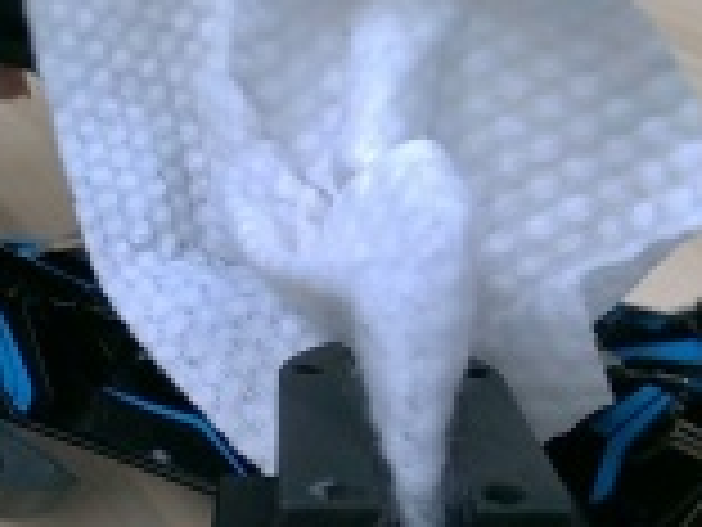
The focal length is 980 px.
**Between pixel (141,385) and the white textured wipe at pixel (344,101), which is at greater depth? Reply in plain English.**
That would be pixel (141,385).

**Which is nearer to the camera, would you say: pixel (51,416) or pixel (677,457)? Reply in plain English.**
That's pixel (677,457).

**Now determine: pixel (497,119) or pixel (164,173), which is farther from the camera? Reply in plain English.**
It's pixel (164,173).

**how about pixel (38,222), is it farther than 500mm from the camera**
Nope.

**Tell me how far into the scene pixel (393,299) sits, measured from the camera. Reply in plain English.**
That's 92mm.

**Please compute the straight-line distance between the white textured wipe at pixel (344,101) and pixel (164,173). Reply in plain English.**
~36mm

